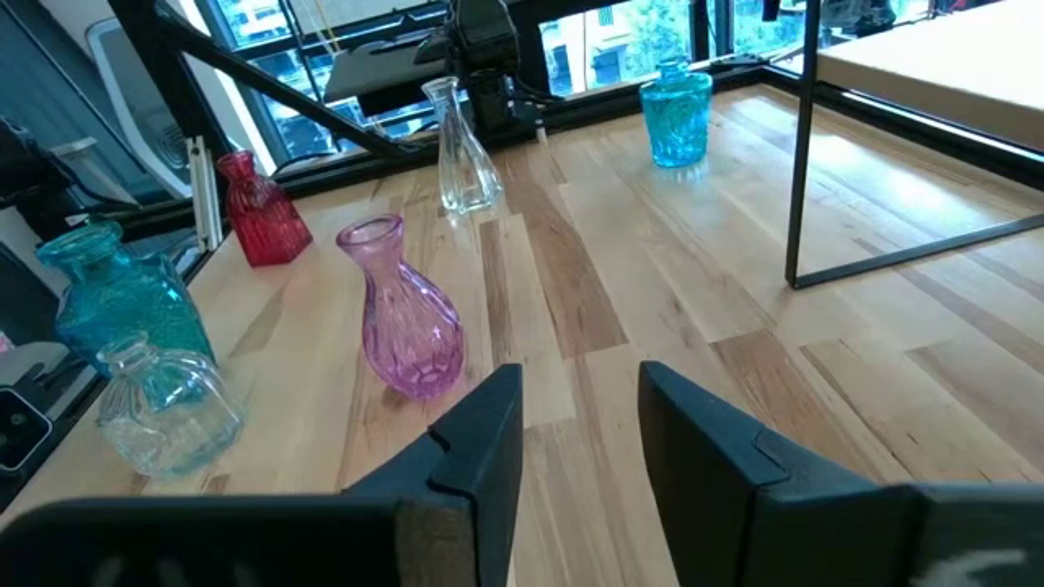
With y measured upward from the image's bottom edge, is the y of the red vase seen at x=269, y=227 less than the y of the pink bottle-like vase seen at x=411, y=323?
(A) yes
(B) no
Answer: (B)
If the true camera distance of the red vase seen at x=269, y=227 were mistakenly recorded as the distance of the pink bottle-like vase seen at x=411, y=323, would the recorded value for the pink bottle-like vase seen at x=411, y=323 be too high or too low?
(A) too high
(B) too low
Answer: (A)
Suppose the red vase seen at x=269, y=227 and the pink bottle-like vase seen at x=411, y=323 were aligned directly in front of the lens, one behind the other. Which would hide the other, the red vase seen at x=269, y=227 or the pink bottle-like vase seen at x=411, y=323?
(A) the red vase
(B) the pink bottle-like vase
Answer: (B)
